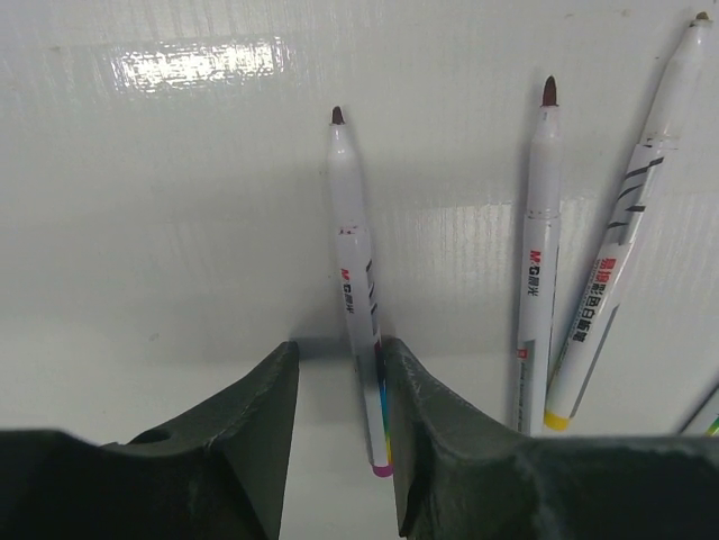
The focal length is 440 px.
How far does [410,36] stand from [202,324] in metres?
0.107

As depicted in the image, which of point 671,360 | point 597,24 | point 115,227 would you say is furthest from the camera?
point 671,360

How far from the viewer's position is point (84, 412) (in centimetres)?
16.3

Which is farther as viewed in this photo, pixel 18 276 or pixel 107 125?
pixel 18 276

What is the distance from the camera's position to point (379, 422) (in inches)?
6.22

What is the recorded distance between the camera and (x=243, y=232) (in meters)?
0.130

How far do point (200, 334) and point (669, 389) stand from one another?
0.553 feet

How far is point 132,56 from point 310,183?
5.5cm

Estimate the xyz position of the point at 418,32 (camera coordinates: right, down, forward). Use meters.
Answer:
(0.013, -0.059, 0.107)

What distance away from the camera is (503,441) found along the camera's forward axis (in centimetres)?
7.0

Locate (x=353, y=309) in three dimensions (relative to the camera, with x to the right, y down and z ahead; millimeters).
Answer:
(-4, 11, 136)

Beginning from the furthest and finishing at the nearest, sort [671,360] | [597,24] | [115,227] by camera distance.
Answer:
[671,360] → [115,227] → [597,24]

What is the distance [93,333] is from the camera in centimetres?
14.7

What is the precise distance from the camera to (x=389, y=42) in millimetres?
108

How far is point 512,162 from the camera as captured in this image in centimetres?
12.1

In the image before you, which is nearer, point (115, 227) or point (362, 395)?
point (115, 227)

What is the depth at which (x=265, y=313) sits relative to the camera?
14.3cm

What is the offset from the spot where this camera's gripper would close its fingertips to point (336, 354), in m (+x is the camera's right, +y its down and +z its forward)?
(-0.002, 0.003, 0.002)

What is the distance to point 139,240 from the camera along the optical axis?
0.432 feet

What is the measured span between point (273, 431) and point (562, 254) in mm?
98

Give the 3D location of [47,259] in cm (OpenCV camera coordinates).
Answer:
(-9.9, -0.5, 13.5)

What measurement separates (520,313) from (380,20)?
0.093m

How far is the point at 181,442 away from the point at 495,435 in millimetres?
51

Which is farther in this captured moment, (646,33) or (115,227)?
(115,227)

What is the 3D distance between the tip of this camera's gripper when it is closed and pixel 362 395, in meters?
0.020

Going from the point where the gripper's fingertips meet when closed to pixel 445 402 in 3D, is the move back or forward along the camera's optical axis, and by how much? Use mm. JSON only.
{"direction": "back", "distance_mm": 56}

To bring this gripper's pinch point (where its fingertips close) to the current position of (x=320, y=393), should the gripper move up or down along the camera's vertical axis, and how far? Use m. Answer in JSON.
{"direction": "down", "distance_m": 0.018}
